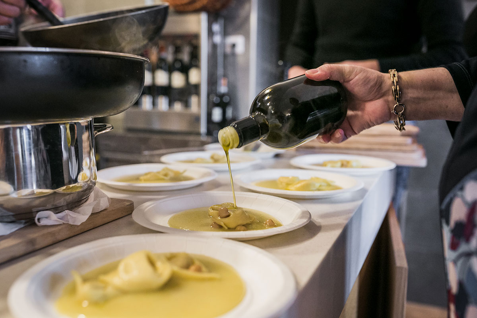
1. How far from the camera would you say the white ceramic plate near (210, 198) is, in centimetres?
86.1 centimetres.
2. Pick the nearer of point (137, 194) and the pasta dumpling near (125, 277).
The pasta dumpling near (125, 277).
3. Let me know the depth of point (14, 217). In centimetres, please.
70.4 centimetres.
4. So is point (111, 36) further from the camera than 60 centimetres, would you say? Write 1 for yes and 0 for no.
1
